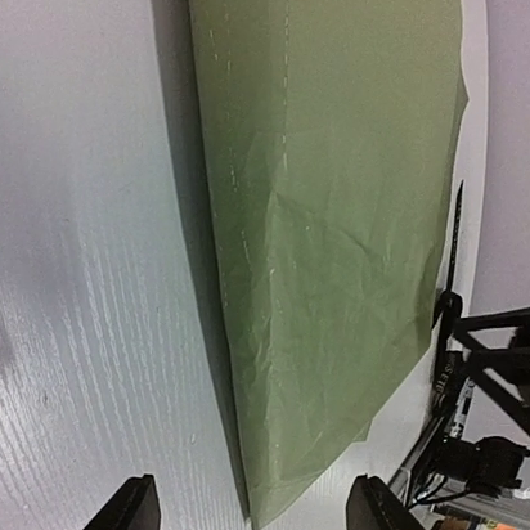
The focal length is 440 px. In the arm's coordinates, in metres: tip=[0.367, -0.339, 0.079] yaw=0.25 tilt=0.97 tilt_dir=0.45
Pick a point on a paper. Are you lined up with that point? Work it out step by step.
Paper: pixel (335, 205)
Going straight down, the gripper lands at: (85, 398)
Gap right in the picture ~ 0.093 m
Gap up in the picture ~ 0.055 m
Picture right, in the arm's axes = (cos(yaw), sin(yaw)) = (cos(0.25), sin(0.25)) = (0.969, 0.247)
Picture up, in the arm's axes = (-sin(yaw), cos(yaw)) = (-0.247, 0.969)
Move = gap right * picture right + gap up * picture up = 0.093 * (0.969, 0.247) + 0.055 * (-0.247, 0.969) = (0.077, 0.076) m
Target = tip + move = (0.367, -0.339) + (0.077, 0.076) = (0.444, -0.263) m
Length of the move = sqrt(0.077**2 + 0.076**2) = 0.108 m
Lined up (within 0.02 m)? 0.108 >= 0.02, so no
